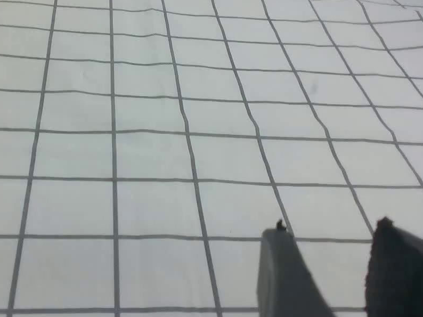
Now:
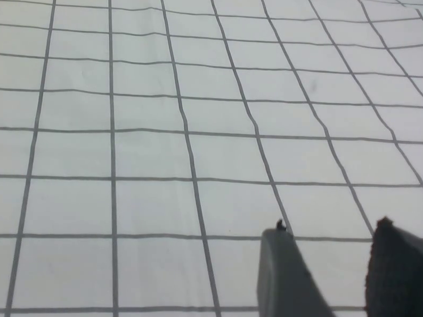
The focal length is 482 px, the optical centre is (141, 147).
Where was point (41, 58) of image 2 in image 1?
[43, 59]
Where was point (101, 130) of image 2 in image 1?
[102, 131]
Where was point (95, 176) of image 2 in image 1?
[96, 177]
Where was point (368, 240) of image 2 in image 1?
[369, 241]
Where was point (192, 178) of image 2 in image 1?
[193, 179]
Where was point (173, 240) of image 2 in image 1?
[174, 240]
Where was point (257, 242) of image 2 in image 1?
[257, 243]
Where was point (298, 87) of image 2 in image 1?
[299, 88]
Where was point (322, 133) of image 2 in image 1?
[322, 135]
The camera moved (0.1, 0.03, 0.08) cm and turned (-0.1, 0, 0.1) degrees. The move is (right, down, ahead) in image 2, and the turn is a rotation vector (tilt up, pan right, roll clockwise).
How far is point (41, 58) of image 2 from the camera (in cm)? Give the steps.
Match in image 1: (43, 59)
Lens distortion: small
Without the rotation = (43, 59) rotated by (0.1, 0, -0.1) degrees = (43, 58)
Disparity in x = 43 - 41 = 2 px, too small to triangulate
Depth by eye: about 37.4 cm
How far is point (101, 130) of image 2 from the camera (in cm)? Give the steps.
Match in image 1: (102, 131)
Lens distortion: small
Without the rotation = (102, 131) rotated by (0.1, 0, -0.1) degrees = (102, 130)
Disparity in x = 102 - 101 = 1 px, too small to triangulate
Depth by eye: about 32.3 cm
